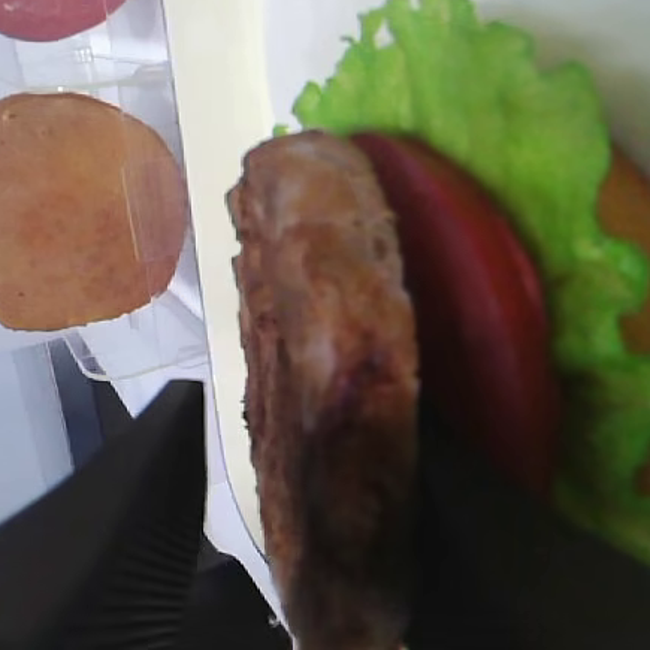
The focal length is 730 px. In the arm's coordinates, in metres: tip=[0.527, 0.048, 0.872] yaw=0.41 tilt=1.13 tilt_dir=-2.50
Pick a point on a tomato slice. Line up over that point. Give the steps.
Tomato slice: at (477, 320)
Spot straight below the gripper: (526, 340)
Gap right in the picture ≈ 0.017 m, ignoring height (the point only appears left of the landing spot because of the viewpoint)
Gap up in the picture ≈ 0.026 m
Picture right, in the arm's axes = (cos(yaw), sin(yaw)) = (cos(0.41), sin(0.41)) = (0.917, 0.399)
Picture up, in the arm's axes = (-sin(yaw), cos(yaw)) = (-0.399, 0.917)
Move = gap right · picture right + gap up · picture up = 0.017 · (0.917, 0.399) + 0.026 · (-0.399, 0.917) = (0.005, 0.031) m
New position = tip + move = (0.527, 0.048) + (0.005, 0.031) = (0.532, 0.079) m
Distance to move = √(0.005² + 0.031²) = 0.031 m
Lined up before moving (within 0.02 m)? 0.031 ≥ 0.02, so no
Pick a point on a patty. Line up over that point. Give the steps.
Patty: at (322, 366)
Spot straight below the gripper: (526, 340)
Gap right in the picture ≈ 0.018 m, ignoring height (the point only appears left of the landing spot because of the viewpoint)
Gap up in the picture ≈ 0.028 m, ignoring height (the point only appears below the landing spot because of the viewpoint)
Picture right, in the arm's axes = (cos(yaw), sin(yaw)) = (cos(0.41), sin(0.41)) = (0.917, 0.399)
Picture up, in the arm's axes = (-sin(yaw), cos(yaw)) = (-0.399, 0.917)
Move = gap right · picture right + gap up · picture up = 0.018 · (0.917, 0.399) + 0.028 · (-0.399, 0.917) = (0.005, 0.033) m
New position = tip + move = (0.527, 0.048) + (0.005, 0.033) = (0.532, 0.081) m
Distance to move = √(0.005² + 0.033²) = 0.033 m
Lined up before moving (within 0.02 m)? 0.033 ≥ 0.02, so no
